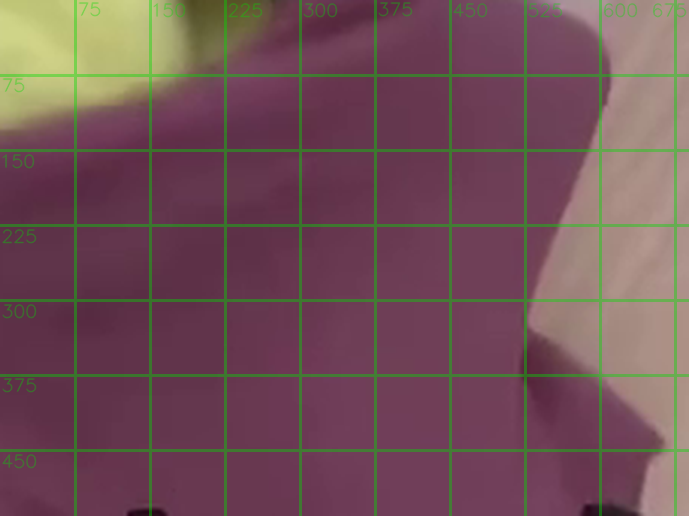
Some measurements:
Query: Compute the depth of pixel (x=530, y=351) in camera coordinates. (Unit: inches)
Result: The camera is 8.0 inches from pixel (x=530, y=351).
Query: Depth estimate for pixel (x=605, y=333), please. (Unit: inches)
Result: Approximately 8.4 inches.
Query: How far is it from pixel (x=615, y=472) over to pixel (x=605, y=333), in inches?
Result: Straight line: 1.2 inches.
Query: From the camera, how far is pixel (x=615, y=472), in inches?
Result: 8.0 inches, roughly.
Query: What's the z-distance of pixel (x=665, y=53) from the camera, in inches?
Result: Close to 8.6 inches.
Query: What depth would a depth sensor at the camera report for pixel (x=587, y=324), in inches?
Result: Its depth is about 8.4 inches.
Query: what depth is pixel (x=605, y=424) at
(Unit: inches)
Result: Pixel (x=605, y=424) sits about 8.1 inches away.
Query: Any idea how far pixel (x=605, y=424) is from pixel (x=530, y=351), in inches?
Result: Around 0.9 inches.
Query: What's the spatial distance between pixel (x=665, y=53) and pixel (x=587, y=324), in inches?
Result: Close to 2.4 inches.
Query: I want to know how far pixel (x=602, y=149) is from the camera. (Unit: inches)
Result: The depth is 8.5 inches.
